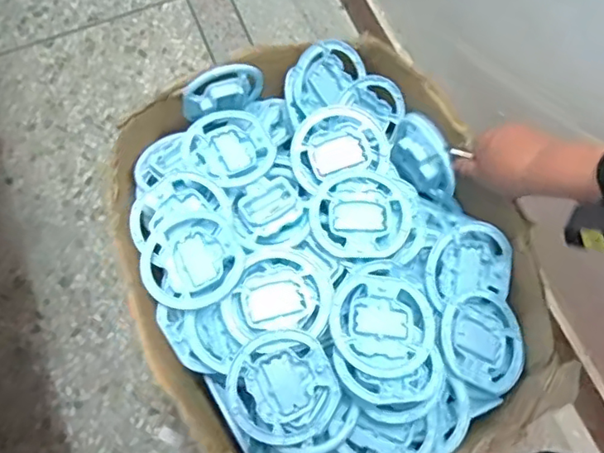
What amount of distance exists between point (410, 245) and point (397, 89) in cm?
19.2

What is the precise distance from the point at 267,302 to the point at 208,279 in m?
0.06

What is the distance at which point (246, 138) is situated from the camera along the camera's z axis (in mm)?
663

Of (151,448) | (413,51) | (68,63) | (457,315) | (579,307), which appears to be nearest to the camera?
(457,315)

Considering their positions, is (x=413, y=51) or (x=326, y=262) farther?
(x=413, y=51)

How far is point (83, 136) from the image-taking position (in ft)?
3.66

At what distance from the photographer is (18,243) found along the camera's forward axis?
102.2 cm

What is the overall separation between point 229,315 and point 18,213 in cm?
65.9

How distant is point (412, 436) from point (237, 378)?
0.18m

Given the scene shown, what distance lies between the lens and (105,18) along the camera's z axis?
1.23m

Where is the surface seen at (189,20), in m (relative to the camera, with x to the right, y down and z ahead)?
(-0.241, -0.441, 1.223)

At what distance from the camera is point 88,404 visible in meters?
0.93

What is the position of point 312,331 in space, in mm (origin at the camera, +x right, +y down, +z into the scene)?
(10, 102, 556)

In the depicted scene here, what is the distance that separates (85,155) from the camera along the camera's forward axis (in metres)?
1.10

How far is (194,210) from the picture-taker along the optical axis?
2.004ft

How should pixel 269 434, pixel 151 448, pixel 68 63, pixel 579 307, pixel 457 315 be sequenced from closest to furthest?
pixel 269 434
pixel 457 315
pixel 579 307
pixel 151 448
pixel 68 63

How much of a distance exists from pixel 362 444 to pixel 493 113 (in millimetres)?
512

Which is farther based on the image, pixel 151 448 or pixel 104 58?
pixel 104 58

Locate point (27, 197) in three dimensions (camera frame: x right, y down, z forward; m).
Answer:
(-0.506, -0.054, 1.057)

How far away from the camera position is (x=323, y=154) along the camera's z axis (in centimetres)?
64.1

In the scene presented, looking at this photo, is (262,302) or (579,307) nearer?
(262,302)

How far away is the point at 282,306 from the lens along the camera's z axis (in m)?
0.57

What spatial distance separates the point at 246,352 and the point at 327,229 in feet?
0.51
